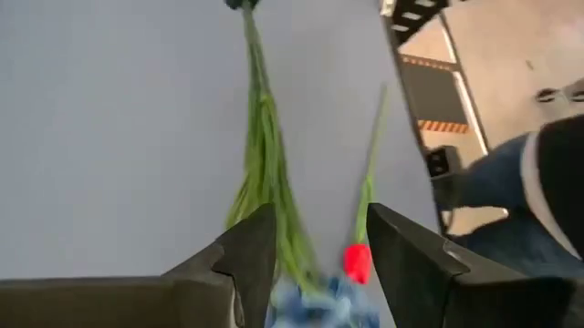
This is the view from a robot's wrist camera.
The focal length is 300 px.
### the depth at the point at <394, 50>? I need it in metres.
Maybe 0.551 metres.

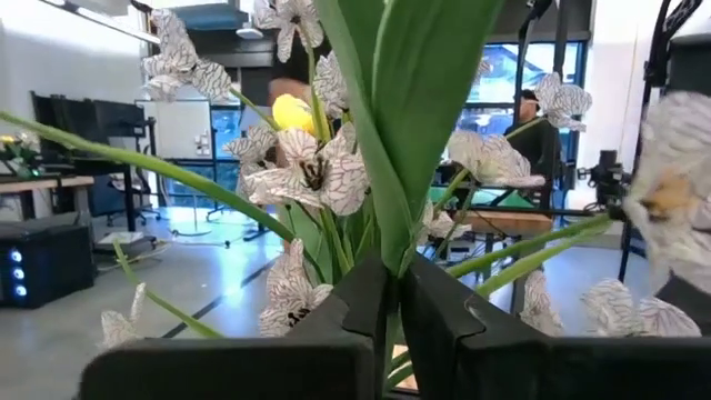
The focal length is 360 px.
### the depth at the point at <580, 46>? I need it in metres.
Maybe 4.280 metres.

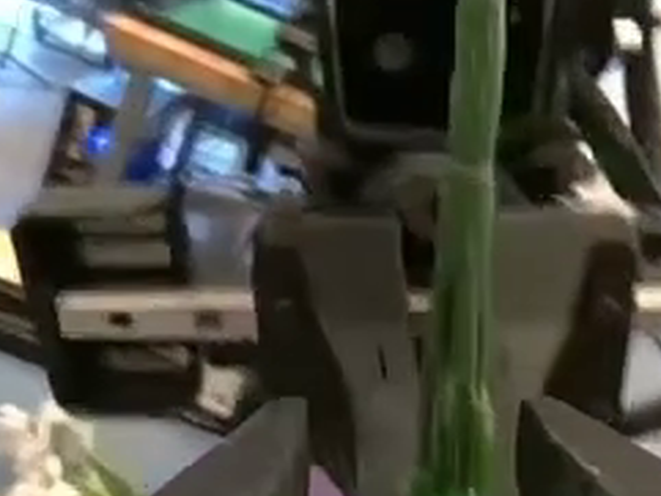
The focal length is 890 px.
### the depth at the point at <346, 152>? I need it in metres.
Maybe 0.200 metres.

